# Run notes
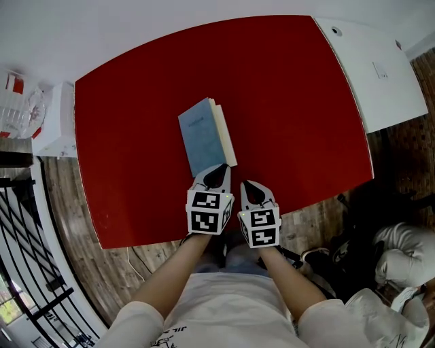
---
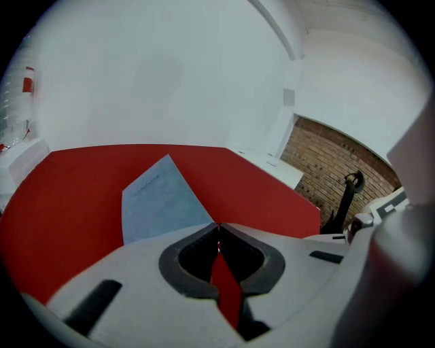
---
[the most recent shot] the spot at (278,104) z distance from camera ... 100.3 cm
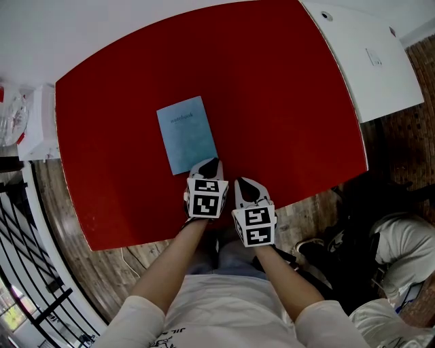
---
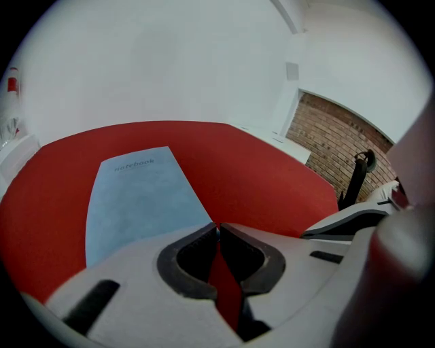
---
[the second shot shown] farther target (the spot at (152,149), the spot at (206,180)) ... the spot at (152,149)
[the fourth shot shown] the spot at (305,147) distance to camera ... 109.9 cm
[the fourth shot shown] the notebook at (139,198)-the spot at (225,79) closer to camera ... the notebook at (139,198)
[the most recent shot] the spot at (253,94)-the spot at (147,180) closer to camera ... the spot at (147,180)
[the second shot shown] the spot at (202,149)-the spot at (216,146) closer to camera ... the spot at (202,149)
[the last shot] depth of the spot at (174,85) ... 40.7 cm
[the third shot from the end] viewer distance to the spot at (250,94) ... 70.7 cm
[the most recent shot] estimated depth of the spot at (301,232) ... 13.1 cm
